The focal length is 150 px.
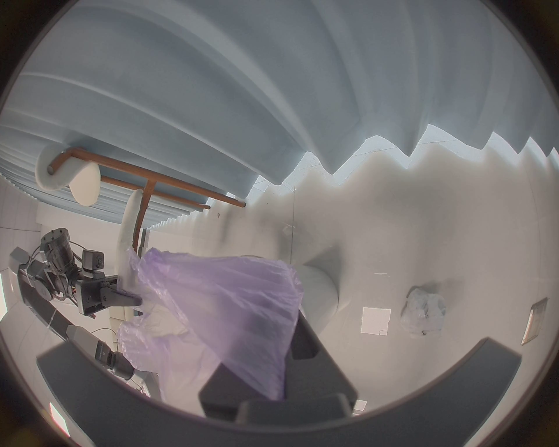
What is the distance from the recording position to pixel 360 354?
285mm

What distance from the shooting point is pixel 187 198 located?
0.755 metres

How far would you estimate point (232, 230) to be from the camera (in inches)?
27.87

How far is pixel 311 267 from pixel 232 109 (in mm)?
438

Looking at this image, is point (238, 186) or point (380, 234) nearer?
point (380, 234)

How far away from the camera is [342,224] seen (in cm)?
40.4

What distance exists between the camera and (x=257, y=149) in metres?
0.389

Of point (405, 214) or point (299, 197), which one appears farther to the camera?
point (299, 197)

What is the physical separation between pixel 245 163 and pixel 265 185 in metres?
0.228

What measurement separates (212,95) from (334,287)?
1.759 ft

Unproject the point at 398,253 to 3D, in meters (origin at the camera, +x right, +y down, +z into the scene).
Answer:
(0.287, 0.071, 0.301)

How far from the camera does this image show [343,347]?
1.042 feet

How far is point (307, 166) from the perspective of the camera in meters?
0.522

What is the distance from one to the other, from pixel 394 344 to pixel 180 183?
781 mm

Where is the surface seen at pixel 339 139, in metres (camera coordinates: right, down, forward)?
(0.147, -0.206, 0.325)

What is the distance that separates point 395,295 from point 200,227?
1049 millimetres

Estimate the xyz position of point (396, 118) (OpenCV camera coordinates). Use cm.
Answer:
(25.7, -23.1, 23.5)

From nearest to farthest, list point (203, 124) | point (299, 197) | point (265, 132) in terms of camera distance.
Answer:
point (203, 124) → point (265, 132) → point (299, 197)

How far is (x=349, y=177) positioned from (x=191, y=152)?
0.490m

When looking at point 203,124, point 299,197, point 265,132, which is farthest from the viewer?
point 299,197

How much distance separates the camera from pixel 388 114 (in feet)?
0.810

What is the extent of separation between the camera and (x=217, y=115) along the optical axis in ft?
0.907

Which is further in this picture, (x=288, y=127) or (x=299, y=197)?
(x=299, y=197)
